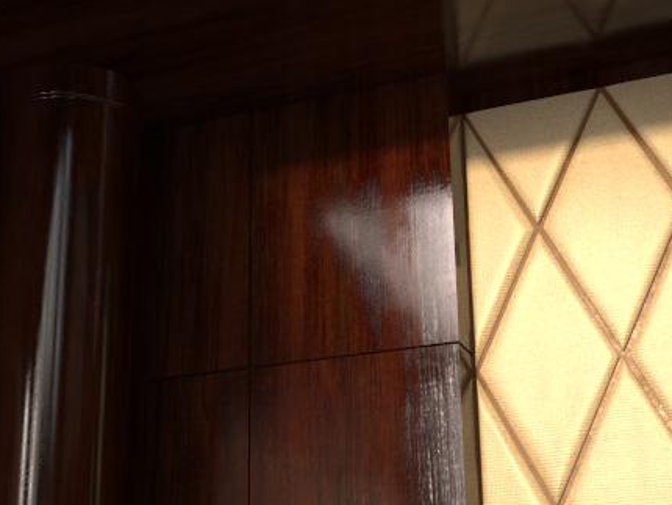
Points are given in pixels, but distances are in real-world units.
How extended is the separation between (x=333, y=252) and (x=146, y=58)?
575 mm

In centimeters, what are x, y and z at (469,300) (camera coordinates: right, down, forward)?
(28, 10, 293)

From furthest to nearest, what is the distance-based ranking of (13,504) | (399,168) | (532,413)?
1. (399,168)
2. (532,413)
3. (13,504)

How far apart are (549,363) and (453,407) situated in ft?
0.72

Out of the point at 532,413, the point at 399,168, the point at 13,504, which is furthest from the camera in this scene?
the point at 399,168

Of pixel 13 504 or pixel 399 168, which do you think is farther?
pixel 399 168

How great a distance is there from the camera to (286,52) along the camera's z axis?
2931mm

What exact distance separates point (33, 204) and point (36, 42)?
34cm

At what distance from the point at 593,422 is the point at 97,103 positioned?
122 cm

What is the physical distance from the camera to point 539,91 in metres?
3.07

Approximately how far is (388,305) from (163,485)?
62 centimetres

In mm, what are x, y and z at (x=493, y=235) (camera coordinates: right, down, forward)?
(327, -35, 2953)

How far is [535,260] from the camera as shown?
2.90 m

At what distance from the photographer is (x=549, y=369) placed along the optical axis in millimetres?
2811

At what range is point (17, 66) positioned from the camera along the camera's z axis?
295 cm

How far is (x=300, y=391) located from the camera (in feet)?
9.48

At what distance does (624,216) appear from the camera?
9.39ft

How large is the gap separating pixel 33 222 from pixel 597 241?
3.77 feet

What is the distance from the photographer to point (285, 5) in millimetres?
2760

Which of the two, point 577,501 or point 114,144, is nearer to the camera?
point 577,501

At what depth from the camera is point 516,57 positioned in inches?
117

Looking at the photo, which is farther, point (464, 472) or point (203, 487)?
point (203, 487)

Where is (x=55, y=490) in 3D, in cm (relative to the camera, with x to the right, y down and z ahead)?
(-54, 46, 262)
